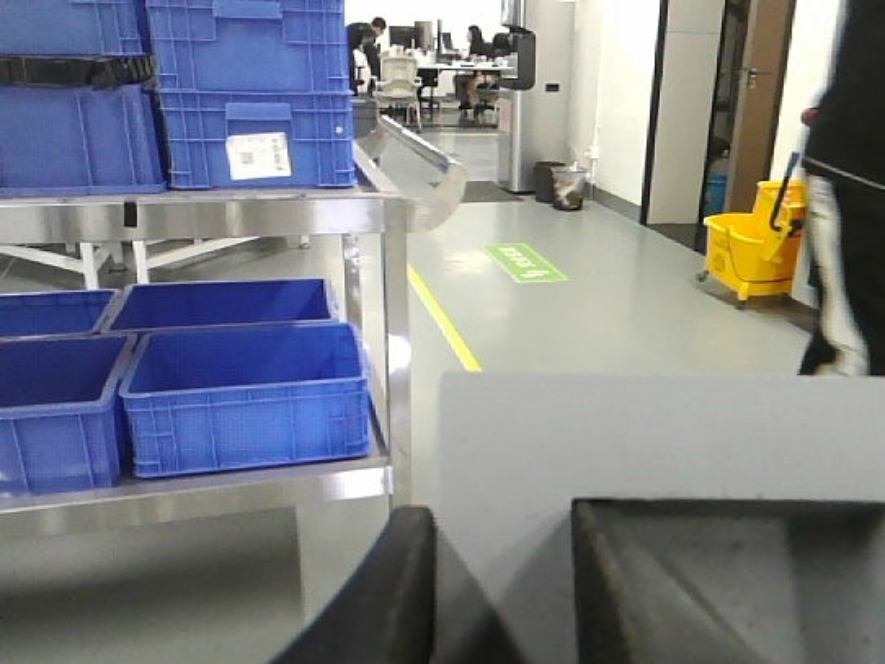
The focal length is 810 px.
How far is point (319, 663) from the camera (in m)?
0.077
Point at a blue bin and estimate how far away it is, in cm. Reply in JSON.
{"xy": [252, 395], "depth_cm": 142.2}
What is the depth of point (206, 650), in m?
1.581
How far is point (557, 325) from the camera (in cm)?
331.5
